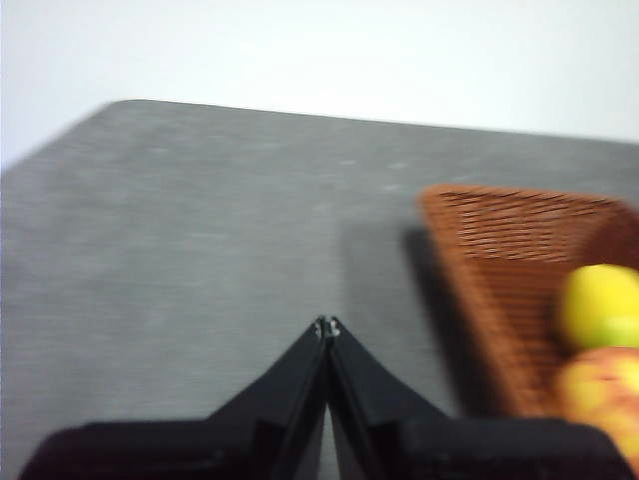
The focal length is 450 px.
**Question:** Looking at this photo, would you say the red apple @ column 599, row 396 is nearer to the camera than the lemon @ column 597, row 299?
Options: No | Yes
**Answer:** Yes

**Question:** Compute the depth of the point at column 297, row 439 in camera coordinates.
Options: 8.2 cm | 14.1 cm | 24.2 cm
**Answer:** 8.2 cm

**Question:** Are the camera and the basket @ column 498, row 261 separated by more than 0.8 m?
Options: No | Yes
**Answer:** No

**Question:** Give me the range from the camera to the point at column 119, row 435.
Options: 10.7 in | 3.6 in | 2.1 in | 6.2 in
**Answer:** 2.1 in

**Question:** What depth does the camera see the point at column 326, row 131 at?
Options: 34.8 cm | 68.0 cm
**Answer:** 68.0 cm

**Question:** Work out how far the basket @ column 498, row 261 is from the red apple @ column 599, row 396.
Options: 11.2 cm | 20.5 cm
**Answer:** 20.5 cm

